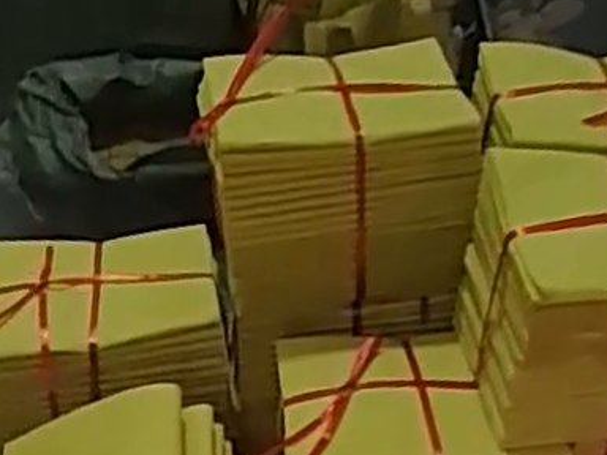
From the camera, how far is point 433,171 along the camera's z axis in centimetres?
64.5

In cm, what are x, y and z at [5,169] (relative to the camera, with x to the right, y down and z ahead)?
(-57.6, -11.1, 211.7)

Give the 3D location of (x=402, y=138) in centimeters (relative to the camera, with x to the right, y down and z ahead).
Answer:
(5.8, -5.2, 63.5)

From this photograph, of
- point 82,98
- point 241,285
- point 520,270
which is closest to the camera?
point 520,270

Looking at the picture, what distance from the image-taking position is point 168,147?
6.424 feet

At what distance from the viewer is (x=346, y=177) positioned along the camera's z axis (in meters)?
0.647

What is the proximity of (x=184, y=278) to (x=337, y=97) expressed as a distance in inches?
6.44

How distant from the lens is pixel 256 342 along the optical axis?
0.734 metres

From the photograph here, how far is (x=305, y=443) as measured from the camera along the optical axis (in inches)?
24.06

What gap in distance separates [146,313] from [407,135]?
0.688 feet

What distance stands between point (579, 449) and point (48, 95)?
1.698m

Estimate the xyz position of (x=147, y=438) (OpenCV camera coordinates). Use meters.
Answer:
(-0.091, 0.124, 0.635)

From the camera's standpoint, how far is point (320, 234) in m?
0.682

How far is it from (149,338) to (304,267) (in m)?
0.108

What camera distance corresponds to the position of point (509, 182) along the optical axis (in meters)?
0.597

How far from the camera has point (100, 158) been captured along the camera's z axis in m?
2.047

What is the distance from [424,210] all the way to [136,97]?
1.593 metres

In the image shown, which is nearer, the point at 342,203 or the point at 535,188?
the point at 535,188

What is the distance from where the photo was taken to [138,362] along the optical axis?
68.6cm

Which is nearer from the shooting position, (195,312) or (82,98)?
(195,312)

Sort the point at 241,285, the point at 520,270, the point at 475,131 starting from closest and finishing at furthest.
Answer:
the point at 520,270, the point at 475,131, the point at 241,285

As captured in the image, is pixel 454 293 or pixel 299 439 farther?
pixel 454 293

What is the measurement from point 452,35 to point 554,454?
91.5 centimetres
